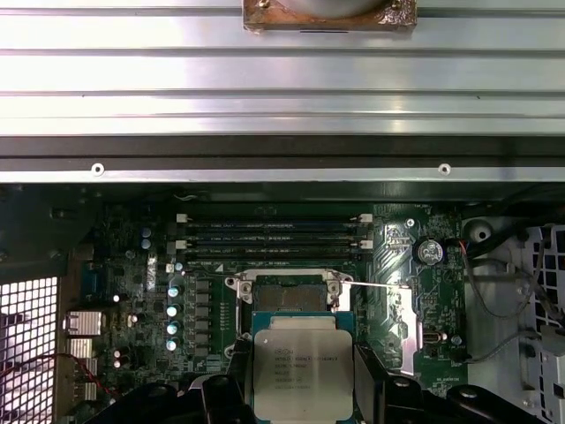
Is the distance from the camera to the green circuit board at pixel x=124, y=266 smaller than the distance from the camera to the cpu at pixel x=298, y=372? True or false? false
Estimate depth: the point at x=470, y=290. Reply in plain English. The point at x=470, y=290 appears at a camera distance of 29.6 centimeters.
If you measured straight from the green circuit board at pixel x=124, y=266 to the cpu at pixel x=298, y=372 with a ruler, what would you get? Reply in plain English. The distance separating the green circuit board at pixel x=124, y=266 and the cpu at pixel x=298, y=372 is roughly 19.1 centimeters.
